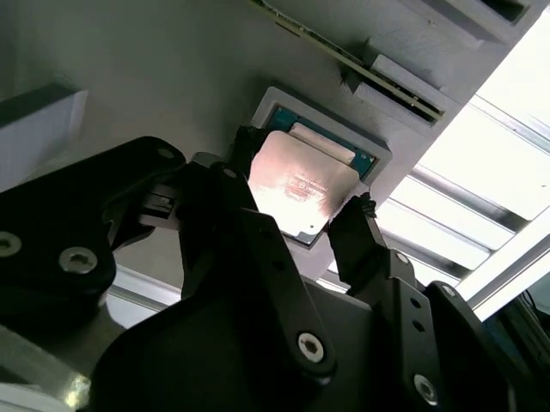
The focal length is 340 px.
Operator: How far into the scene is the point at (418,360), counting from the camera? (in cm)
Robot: Approximately 7.1 cm.
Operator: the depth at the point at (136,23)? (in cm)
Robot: The depth is 12.9 cm.
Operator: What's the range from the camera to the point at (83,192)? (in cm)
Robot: Roughly 7.8 cm from the viewpoint.
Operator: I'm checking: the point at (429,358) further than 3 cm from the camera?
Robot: yep
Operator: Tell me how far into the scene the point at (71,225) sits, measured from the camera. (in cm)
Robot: 6.9 cm, roughly.
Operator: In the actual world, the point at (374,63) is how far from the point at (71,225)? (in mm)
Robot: About 98 mm.
